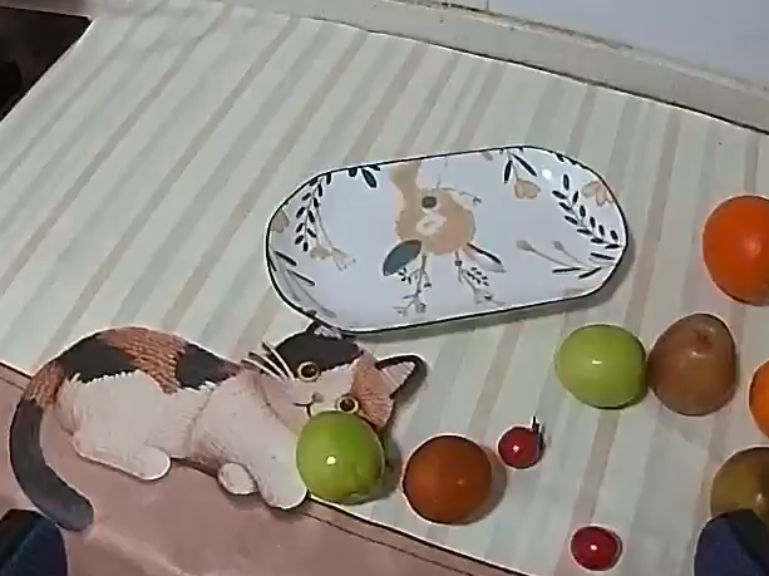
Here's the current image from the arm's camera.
A card covers exactly one half of the image, right or left. Which half must it be if the green apple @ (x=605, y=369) is showing?
1: left
2: right
=> 1
Seen from the camera, which direction should I sweep my arm to get from the green apple over to the large orange @ (x=750, y=239): left or right?
1: left
2: right
=> 2
Sliding the oval floral ceramic plate @ (x=513, y=227) straight sideways out of the frame, which way is the longer trip, left or right?
1: left
2: right
=> 1
